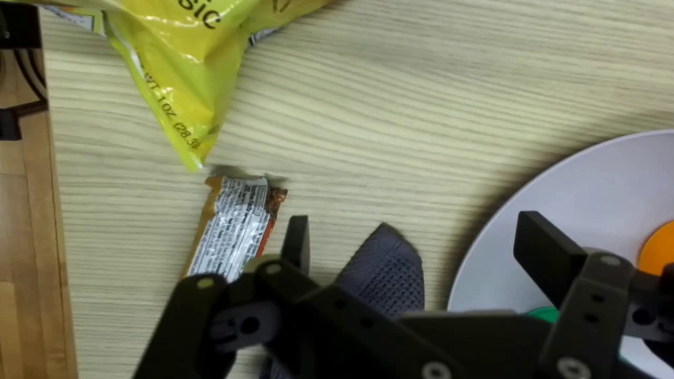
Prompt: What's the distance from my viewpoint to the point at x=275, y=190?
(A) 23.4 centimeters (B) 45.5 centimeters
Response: (A) 23.4 centimeters

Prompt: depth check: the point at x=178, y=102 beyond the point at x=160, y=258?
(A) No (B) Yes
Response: (A) No

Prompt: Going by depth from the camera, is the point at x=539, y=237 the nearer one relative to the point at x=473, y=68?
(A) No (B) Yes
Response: (B) Yes

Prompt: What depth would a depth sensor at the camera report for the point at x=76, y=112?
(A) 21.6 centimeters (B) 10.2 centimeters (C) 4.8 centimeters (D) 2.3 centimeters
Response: (A) 21.6 centimeters

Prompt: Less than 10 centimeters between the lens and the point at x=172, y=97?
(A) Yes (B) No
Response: (B) No

